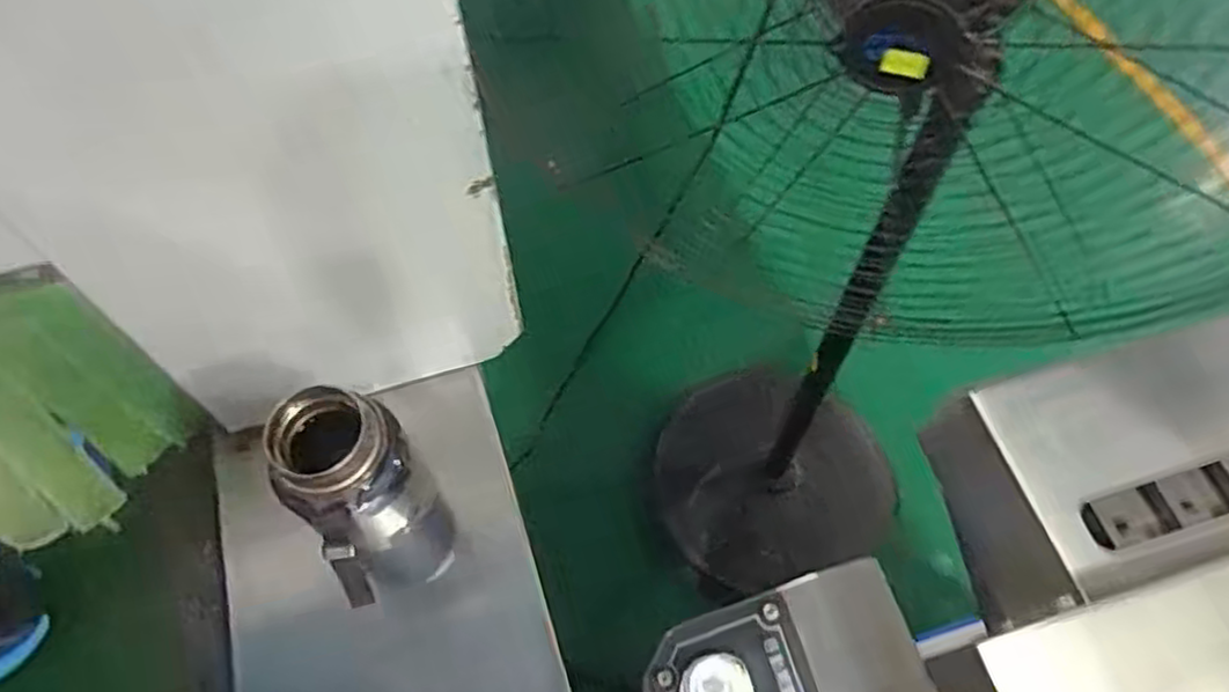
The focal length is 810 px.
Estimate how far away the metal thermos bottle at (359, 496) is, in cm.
56.5
